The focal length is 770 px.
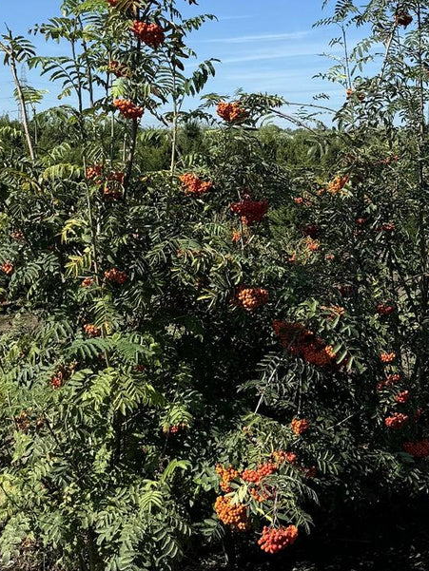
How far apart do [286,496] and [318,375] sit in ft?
1.84

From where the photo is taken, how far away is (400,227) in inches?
135

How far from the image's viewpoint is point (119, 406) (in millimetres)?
2605

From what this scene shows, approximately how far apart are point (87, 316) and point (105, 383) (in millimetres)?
384

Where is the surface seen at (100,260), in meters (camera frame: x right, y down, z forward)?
(-0.40, -0.10, 2.79)

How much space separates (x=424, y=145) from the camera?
3.44m

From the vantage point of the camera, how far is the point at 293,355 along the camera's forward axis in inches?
119

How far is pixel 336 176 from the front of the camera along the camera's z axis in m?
3.28

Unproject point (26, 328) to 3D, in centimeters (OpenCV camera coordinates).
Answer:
(-78, 16, 336)

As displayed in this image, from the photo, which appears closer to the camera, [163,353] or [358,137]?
[163,353]

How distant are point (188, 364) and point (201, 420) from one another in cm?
21

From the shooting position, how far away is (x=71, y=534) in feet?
9.33

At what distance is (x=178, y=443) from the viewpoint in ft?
9.82

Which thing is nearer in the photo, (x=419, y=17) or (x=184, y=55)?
(x=184, y=55)

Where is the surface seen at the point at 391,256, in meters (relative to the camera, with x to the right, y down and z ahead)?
(0.81, -0.14, 3.50)

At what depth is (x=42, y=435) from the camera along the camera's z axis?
2.92 metres

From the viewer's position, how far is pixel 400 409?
341 cm

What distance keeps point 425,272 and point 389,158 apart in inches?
21.8

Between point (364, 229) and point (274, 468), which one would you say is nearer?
point (274, 468)

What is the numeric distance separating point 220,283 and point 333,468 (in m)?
0.79

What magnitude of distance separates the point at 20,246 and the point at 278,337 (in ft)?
3.48
